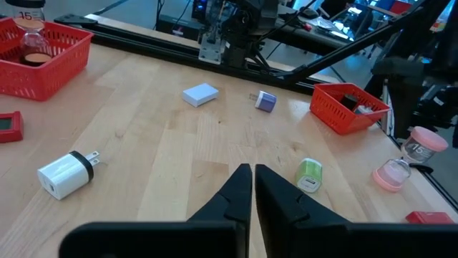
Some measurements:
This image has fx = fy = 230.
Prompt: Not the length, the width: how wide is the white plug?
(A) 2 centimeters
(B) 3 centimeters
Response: (B)

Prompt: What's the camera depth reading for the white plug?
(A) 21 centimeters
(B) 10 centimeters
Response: (A)

